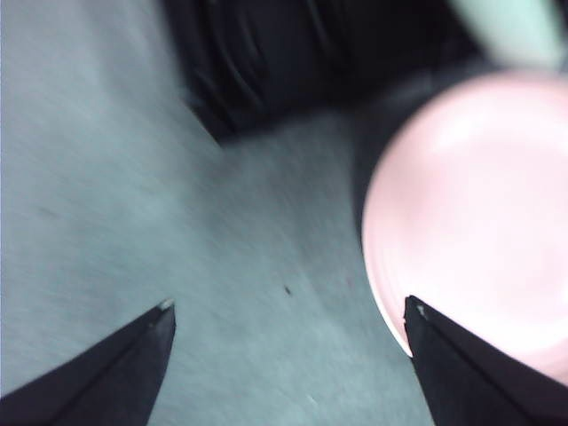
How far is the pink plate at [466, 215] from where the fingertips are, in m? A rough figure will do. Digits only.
0.19
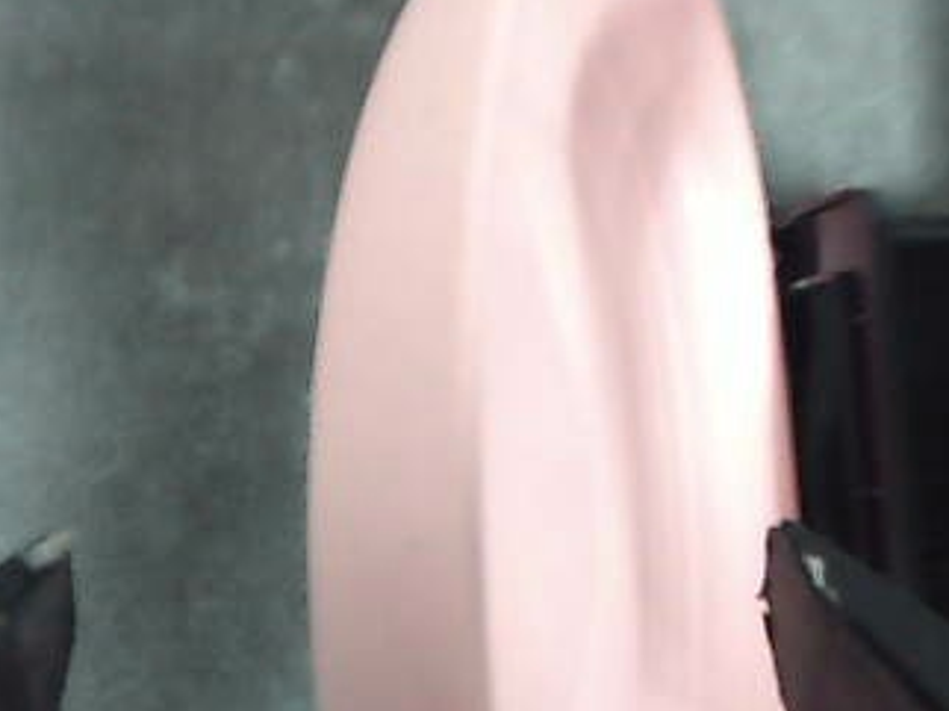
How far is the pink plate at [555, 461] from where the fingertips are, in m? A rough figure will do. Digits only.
0.12
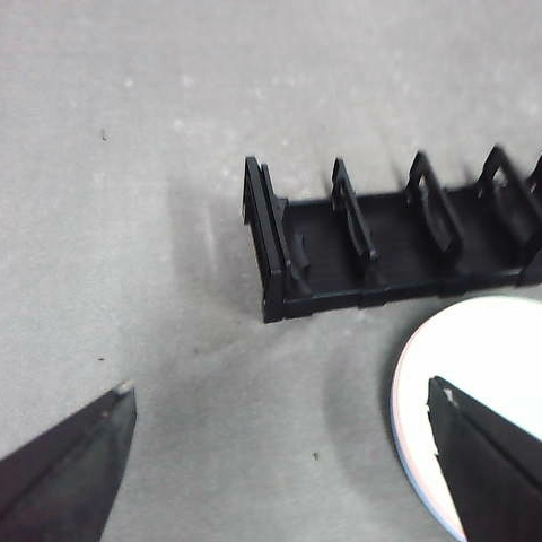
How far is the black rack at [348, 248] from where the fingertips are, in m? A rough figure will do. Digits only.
0.36
